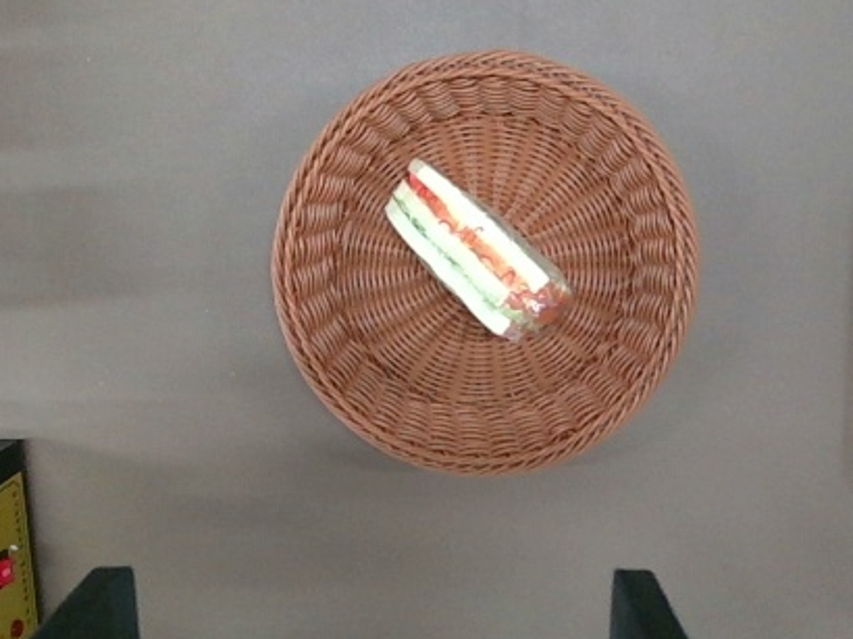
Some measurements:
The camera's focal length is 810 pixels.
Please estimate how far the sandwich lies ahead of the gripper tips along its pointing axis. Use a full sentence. Looking down the gripper's axis, the fingertips are behind the sandwich by 35.5 cm.
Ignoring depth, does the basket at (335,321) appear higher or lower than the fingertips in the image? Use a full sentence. In the image, the basket at (335,321) appears higher than the fingertips.
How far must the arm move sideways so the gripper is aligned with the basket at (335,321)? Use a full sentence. The lateral shift required before the jaws line up with the basket is 6.3 cm to the left.
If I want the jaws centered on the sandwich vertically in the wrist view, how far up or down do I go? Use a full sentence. The gripper's vertical error to the sandwich, expressed in its own frame, is 4.1 cm up.
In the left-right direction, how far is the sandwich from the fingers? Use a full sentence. The TCP must translate sideways to align with the sandwich, by 3.9 cm to the right.
